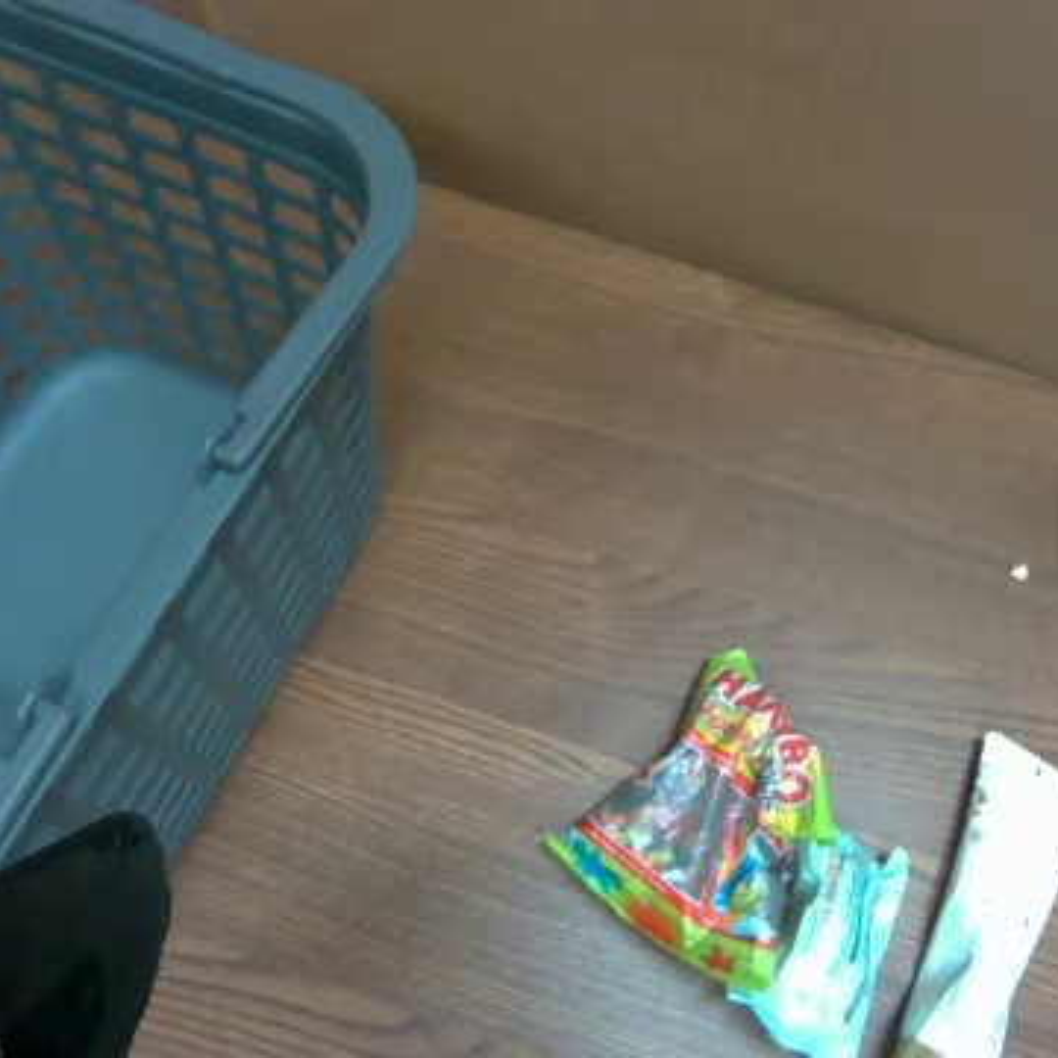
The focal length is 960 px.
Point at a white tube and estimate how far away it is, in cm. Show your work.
Location: (1027, 812)
Edges: (948, 894), (1044, 922)
Apparent size = √((1044 - 948)² + (922 - 894)²) = 100 px
True size ≈ 5.8 cm
Depth = focal length × true size / apparent size = 960 × 5.8 / 100 = 55.7 cm
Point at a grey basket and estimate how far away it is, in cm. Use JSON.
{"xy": [60, 210], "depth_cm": 51.3}
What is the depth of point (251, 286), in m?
0.521
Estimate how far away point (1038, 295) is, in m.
0.674
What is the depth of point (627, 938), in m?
0.528
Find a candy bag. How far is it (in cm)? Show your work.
Location: (683, 847)
Edges: (642, 929), (809, 743)
Apparent size = √((809 - 642)² + (929 - 743)²) = 250 px
True size ≈ 13.6 cm
Depth = focal length × true size / apparent size = 960 × 13.6 / 250 = 52.2 cm
